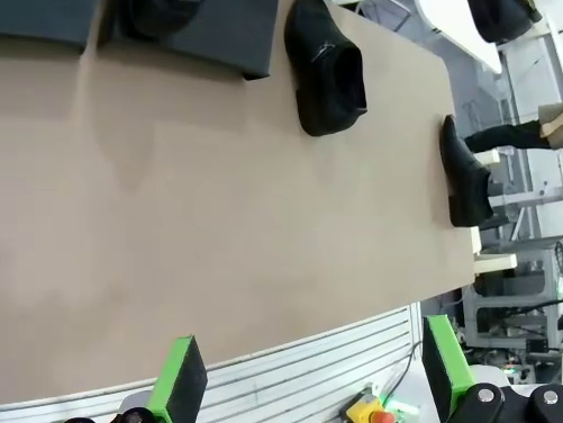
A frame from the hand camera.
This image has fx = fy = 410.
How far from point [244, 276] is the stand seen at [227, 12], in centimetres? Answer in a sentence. The segment joining the stand seen at [227, 12] and point [244, 276] has a length of 34 centimetres.
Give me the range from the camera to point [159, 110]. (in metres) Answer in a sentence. Looking through the camera, point [159, 110] is about 0.48 metres away.
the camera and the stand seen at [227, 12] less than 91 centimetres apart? yes
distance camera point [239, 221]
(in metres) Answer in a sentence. The camera is separated from point [239, 221] by 0.54 metres.
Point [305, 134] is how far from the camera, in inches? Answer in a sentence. The estimated depth of point [305, 134] from the camera is 25 inches.
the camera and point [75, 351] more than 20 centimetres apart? yes
